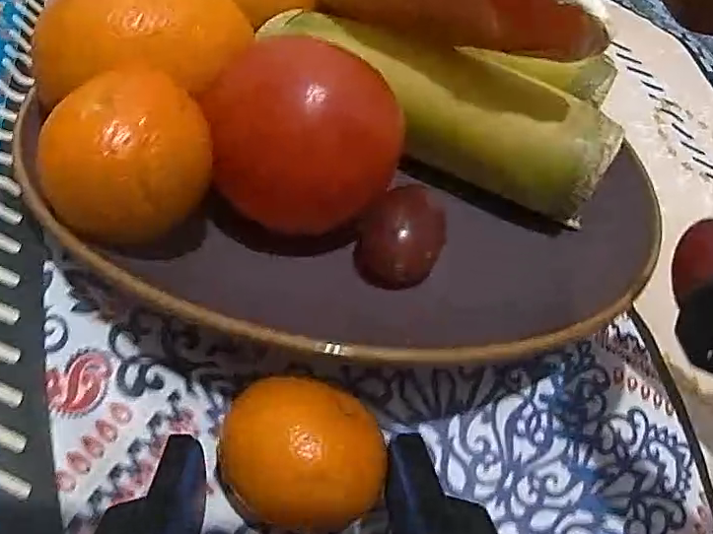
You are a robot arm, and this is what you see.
**If the wrist rolled 180 degrees so the camera is upside down, would the dark red fruit at x=710, y=258 show up to the left or right of the small orange at x=303, y=453?**
Left

**With pixel rows counted downward from the top edge, which has the smaller row number, the red tomato at x=303, y=134 or the small orange at x=303, y=453?**
The red tomato

**If you covered the right half of this photo with your hand, would most of the brown plate at x=495, y=312 still be visible?**
No

**Is it true or false that the small orange at x=303, y=453 lies on the side of the dark red fruit at x=710, y=258 opposite the right?**
True

